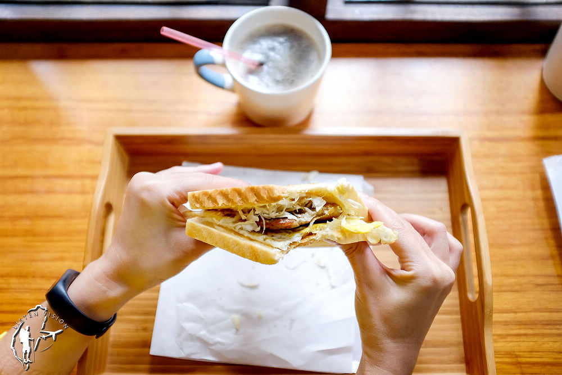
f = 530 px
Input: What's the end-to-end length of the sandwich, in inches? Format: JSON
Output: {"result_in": 5.3}
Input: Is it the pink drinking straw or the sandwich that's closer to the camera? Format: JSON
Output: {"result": "sandwich"}
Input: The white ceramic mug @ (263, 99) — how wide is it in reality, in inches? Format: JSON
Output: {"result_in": 3.8}
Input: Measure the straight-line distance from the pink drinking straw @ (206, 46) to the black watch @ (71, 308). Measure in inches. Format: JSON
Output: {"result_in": 8.8}
